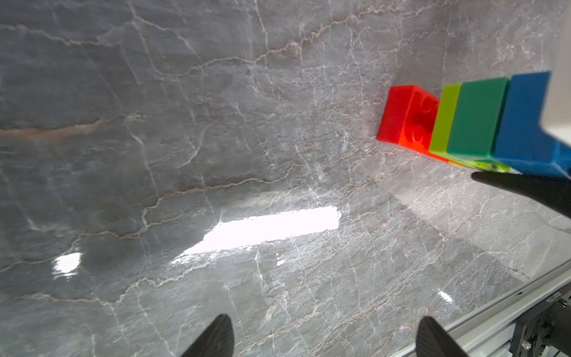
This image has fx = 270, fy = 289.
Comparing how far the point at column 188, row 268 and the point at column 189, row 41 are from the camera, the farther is the point at column 188, row 268.
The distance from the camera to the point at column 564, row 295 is 345 millimetres.
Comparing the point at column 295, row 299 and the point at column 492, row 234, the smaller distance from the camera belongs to the point at column 295, row 299.
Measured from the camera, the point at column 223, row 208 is 131 millimetres away.
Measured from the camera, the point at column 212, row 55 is 114 millimetres away.
